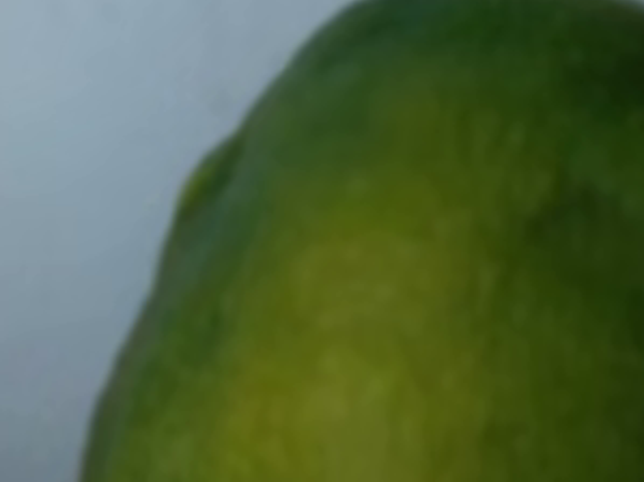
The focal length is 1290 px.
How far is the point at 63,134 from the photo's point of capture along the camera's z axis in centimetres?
12.0

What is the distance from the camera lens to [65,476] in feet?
0.41

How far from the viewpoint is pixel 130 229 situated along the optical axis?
122 mm

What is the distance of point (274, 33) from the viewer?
121mm

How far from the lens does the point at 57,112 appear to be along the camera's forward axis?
120mm

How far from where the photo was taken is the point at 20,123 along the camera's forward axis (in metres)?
0.12

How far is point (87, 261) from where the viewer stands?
12.2cm

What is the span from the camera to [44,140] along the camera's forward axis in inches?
4.73
